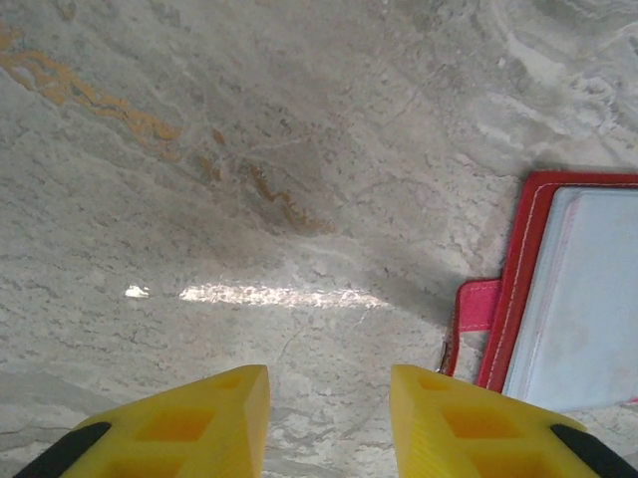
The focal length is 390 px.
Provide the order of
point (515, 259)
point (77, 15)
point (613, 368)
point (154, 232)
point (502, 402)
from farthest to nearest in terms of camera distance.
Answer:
1. point (613, 368)
2. point (515, 259)
3. point (154, 232)
4. point (77, 15)
5. point (502, 402)

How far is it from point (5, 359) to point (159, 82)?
0.101 meters

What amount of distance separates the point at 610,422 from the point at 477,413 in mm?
172

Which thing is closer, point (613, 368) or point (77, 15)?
point (77, 15)

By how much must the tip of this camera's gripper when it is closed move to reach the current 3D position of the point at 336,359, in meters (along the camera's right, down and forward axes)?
(0.003, 0.010, 0.053)

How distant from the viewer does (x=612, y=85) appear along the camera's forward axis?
0.128m

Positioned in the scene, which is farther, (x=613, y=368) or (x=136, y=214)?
(x=613, y=368)

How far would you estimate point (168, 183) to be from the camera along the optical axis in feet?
0.374

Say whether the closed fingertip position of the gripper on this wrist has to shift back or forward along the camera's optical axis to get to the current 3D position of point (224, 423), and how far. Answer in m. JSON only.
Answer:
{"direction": "back", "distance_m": 0.029}

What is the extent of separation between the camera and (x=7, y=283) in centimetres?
11.5

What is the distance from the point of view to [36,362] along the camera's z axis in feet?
0.412

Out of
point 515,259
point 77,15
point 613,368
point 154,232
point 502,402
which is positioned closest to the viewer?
point 502,402

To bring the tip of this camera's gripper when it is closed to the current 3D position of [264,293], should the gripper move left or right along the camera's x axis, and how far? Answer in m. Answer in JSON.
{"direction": "left", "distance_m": 0.021}

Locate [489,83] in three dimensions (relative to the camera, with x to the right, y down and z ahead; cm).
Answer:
(5.2, -4.9, 12.1)

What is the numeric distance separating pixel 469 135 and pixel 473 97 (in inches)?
0.47

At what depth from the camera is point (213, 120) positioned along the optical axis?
0.363 ft

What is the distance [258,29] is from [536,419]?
10.9 cm

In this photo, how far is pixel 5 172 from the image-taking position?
106 mm

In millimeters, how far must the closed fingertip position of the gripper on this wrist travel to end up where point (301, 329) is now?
47

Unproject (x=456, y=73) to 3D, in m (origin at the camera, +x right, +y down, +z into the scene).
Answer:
(0.040, -0.051, 0.118)

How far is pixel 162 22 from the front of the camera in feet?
0.329

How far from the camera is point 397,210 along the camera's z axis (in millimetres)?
130

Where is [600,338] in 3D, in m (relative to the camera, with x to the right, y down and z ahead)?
(0.111, 0.040, 0.156)

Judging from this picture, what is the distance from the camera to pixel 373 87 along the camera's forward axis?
0.378 feet

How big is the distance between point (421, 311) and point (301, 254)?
0.168ft

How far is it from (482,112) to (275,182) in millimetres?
69
